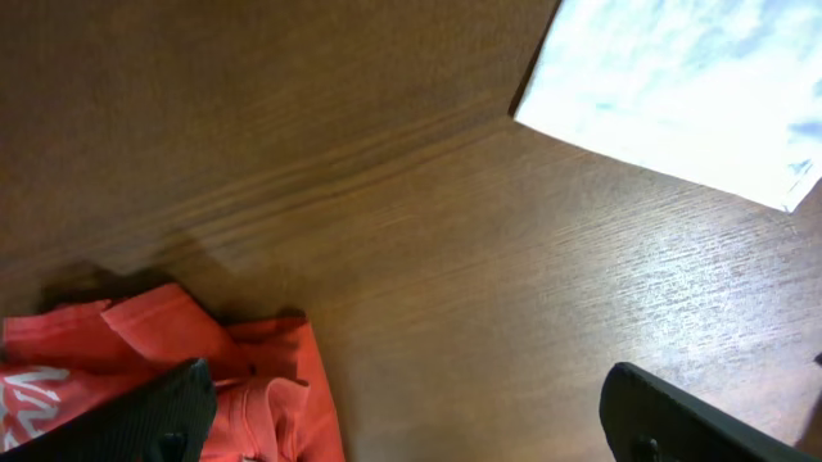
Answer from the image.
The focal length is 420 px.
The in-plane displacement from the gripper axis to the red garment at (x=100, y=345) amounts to 20.5cm left and 11.3cm down.
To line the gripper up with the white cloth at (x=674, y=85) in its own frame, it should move 14.8cm right and 4.9cm up.
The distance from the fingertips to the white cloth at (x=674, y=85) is 23.1cm.
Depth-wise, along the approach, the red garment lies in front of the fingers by 14.4cm.
